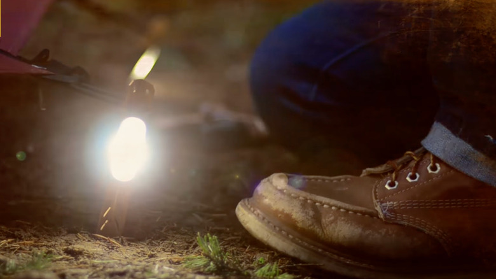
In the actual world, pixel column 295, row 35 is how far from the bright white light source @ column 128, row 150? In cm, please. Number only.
34

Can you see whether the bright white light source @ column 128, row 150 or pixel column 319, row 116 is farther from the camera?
pixel column 319, row 116

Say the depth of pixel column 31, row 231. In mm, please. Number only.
787

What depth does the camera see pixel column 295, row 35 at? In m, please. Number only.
1.02

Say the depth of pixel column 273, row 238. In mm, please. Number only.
761

